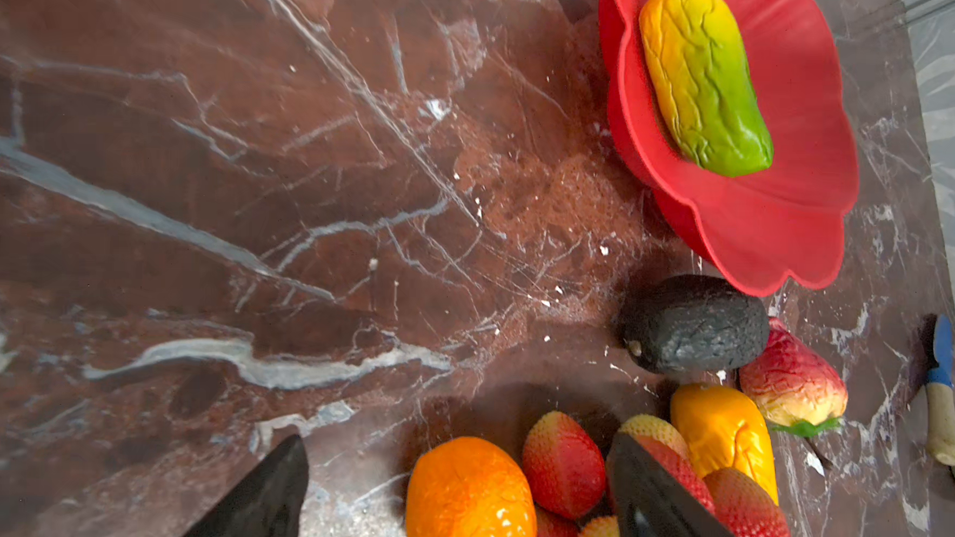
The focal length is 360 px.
<question>Looking at a see-through print of this image from the printed side, is the orange ball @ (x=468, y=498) to the left or right of the dark pebbly avocado?</question>
<answer>Left.</answer>
<question>Which direction, right or left in the image, do you nudge the orange ball to move it nearer the dark pebbly avocado?</question>
<answer>Right.</answer>
<question>If this image loads line by line from the bottom up, which of the orange ball or the dark pebbly avocado appears on screen first?</question>
<answer>The orange ball.</answer>
<question>Suppose another picture is butted against this photo's left edge. Is the bowl @ (x=763, y=223) nearer that shared border than the opposite edge?</question>
<answer>No.</answer>
